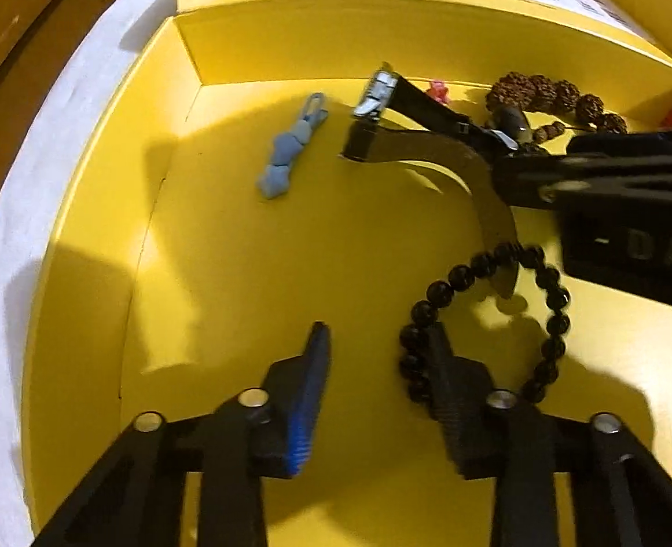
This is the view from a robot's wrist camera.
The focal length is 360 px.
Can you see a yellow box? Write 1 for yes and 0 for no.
1

